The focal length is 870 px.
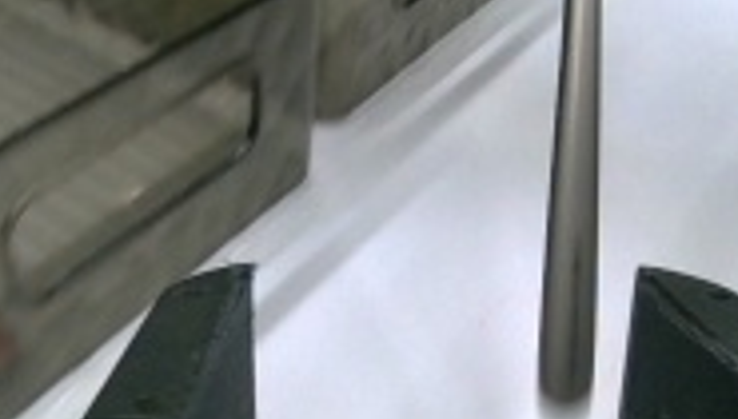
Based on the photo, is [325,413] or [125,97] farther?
[325,413]

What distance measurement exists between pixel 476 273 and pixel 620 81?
0.132 meters

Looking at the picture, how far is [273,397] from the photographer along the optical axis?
0.224 m

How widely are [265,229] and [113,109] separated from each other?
0.294 ft

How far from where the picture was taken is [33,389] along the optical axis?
0.211m

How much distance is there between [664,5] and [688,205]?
0.459 ft

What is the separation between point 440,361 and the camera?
0.785 feet

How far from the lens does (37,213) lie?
0.262m

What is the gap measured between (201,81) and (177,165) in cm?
8.0

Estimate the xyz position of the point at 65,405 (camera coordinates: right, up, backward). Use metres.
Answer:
(-0.077, -0.049, -0.215)

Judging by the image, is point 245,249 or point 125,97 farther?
point 245,249

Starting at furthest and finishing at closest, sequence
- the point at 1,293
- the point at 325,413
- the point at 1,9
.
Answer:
the point at 1,9 > the point at 325,413 > the point at 1,293

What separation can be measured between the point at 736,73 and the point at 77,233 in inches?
10.72

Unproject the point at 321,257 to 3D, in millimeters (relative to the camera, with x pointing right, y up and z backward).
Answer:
(-15, -15, -264)

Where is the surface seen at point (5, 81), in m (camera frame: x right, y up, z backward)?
(-0.129, 0.045, -0.310)

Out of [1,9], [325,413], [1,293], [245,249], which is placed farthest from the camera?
[1,9]

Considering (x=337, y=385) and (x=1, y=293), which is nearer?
(x=1, y=293)

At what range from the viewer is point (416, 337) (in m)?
0.245

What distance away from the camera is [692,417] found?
0.276 feet

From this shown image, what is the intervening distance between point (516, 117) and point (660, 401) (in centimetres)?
24.6

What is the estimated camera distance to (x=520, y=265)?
27.1 cm

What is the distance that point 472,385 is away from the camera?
23.4cm

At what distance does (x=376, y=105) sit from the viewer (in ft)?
1.069
